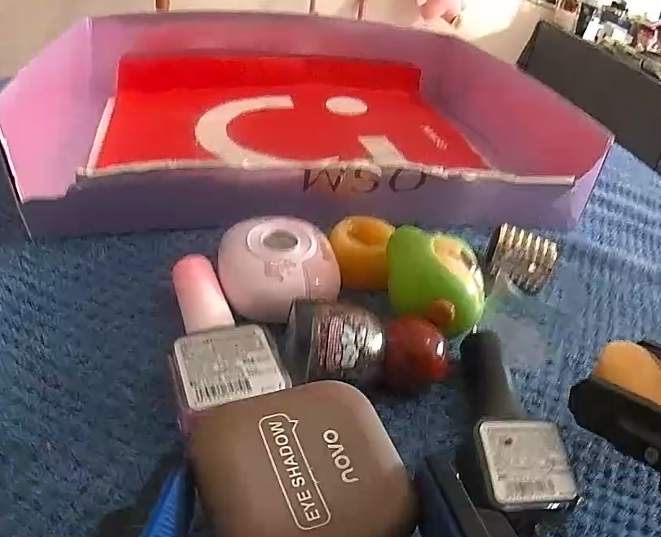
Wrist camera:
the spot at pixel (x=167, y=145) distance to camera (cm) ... 30.2
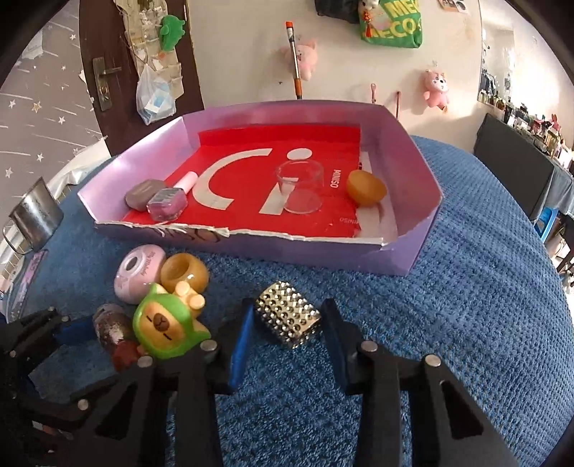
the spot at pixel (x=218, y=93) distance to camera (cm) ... 110.7
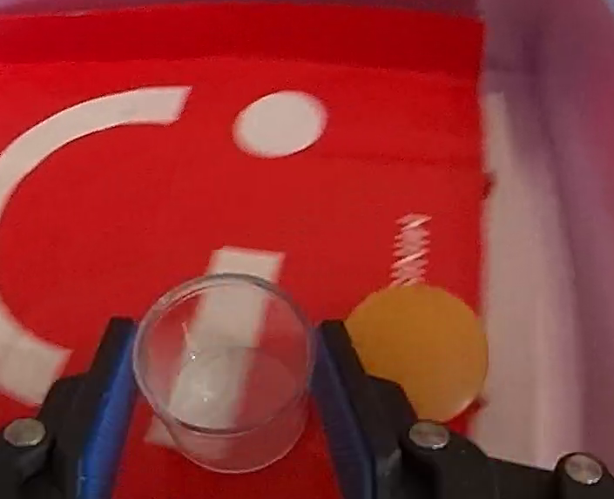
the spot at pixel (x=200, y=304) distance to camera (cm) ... 13.1
